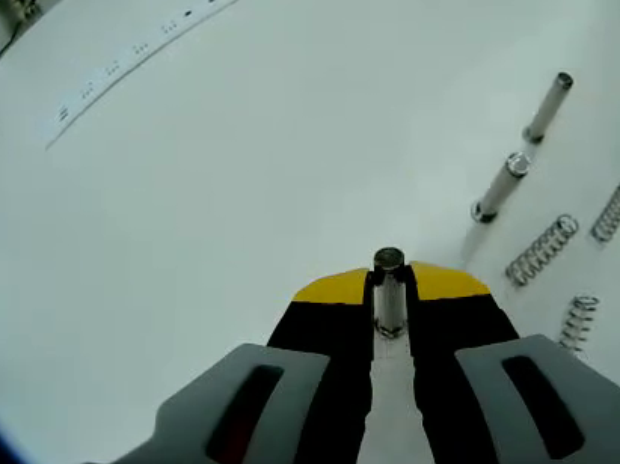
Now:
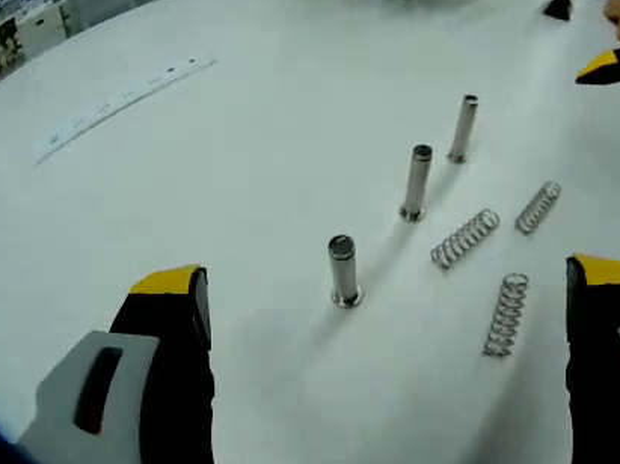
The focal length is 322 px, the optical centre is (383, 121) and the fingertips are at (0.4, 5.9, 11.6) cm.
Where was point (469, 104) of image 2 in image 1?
[561, 85]
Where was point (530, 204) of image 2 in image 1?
[607, 206]
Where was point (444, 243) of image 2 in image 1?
[520, 256]
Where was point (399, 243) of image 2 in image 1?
[470, 251]
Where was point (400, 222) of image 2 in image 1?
[472, 224]
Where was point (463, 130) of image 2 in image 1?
[548, 112]
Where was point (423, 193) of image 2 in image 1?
[503, 196]
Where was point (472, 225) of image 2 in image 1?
[550, 234]
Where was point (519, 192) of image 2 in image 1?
[594, 187]
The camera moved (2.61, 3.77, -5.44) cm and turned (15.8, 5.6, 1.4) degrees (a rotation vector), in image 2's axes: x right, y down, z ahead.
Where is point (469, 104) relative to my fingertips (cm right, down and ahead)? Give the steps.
In image 1: (561, 85)
Lens distortion: large, but it mostly cancels out here
With the camera's turn undone = (561, 85) rotated by (-15.8, -5.6, -1.4) degrees = (523, 170)
Shift in y = 170 - 104 = 66 px
Pixels from centre = 170 - 121 = 49 px
Depth = (focal length · move down - pixels from centre · move ahead) / shift = (322 · 3.77 - 49 · (-5.44)) / 66 = (1213.94 - (-266.56)) / 66 = 1480.5 / 66 = 22.4 cm
Right of the camera ≈ 6.2 cm
Down from the camera ≈ -1.2 cm
Offset = (right, down, depth) - fingertips = (6.2, -1.2, 22.4) - (0.4, 5.9, 11.6) = (5.8, -7.1, 10.8) cm
Between the fingers? no
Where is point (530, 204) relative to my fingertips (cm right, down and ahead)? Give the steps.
In image 1: (607, 206)
Lens distortion: too large to triangulate
Estimated depth ≈ 21.6 cm
Right of the camera ≈ 11.0 cm
Down from the camera ≈ 6.2 cm
Offset = (right, down, depth) - fingertips = (11.0, 6.2, 21.6) - (0.4, 5.9, 11.6) = (10.6, 0.3, 10.0) cm
Between the fingers? no
